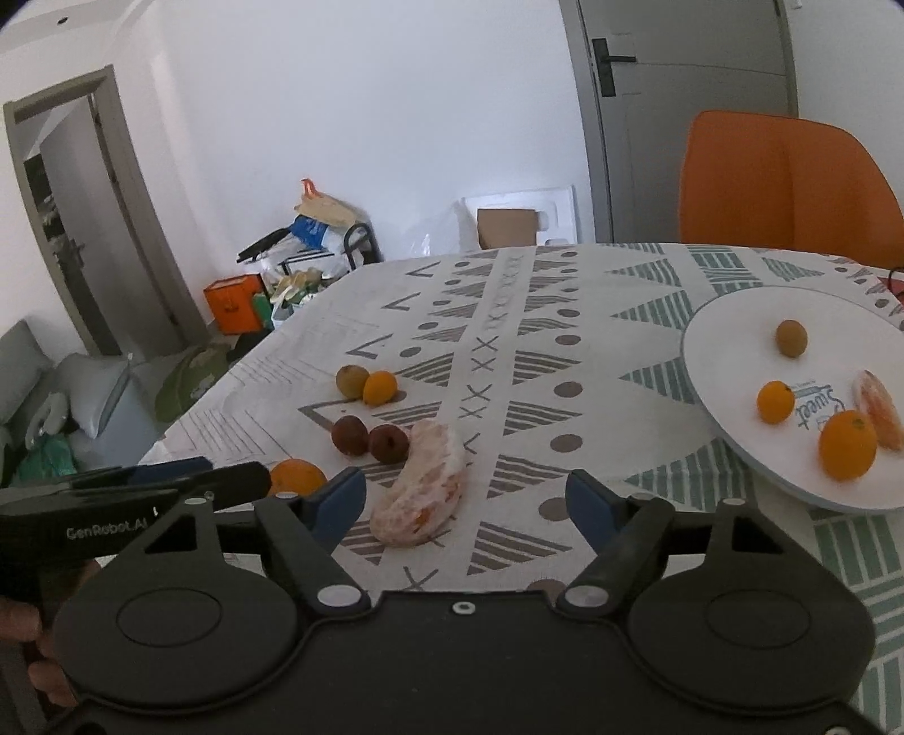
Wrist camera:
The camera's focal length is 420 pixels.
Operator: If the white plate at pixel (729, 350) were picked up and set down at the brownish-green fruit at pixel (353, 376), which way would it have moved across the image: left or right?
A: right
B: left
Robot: B
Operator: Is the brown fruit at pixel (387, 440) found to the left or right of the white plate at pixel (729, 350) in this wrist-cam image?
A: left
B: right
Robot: A
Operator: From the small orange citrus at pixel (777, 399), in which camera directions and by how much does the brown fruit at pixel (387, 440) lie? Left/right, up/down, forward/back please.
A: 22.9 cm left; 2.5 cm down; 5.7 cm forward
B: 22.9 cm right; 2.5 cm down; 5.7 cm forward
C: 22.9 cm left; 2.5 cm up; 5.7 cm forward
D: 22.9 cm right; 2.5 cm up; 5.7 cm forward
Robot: A
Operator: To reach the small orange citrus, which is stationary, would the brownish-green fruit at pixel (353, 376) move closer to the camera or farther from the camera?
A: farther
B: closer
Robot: B
